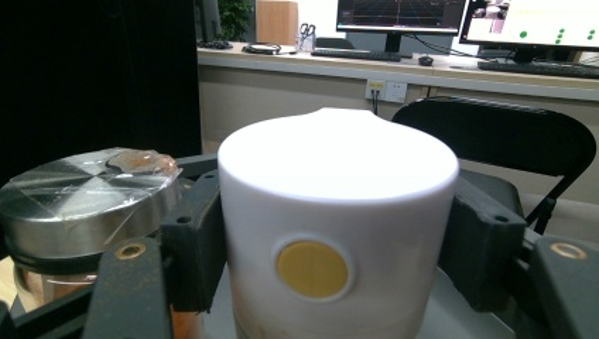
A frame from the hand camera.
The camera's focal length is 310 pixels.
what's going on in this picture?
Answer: a black gripper has its jaws on either side of a white rounded object with a yellow oval on its front, with a metal-lidded container beside it and a desk with monitors behind.
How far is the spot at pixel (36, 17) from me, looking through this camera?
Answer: 112 cm
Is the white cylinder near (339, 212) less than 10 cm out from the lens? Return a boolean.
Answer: true
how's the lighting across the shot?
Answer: it's uneven, with very bright highlights up front and a dark area at the upper left.
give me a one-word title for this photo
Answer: grip
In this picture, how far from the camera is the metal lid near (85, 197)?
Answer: 12 cm
